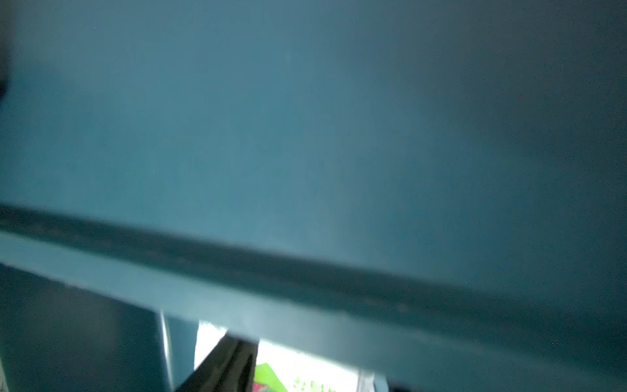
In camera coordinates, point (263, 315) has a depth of six centimetres.
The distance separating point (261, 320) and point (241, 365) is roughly three centimetres.
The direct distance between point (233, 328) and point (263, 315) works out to one centimetre.
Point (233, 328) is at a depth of six centimetres.
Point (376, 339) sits six centimetres from the camera.
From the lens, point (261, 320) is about six centimetres away.
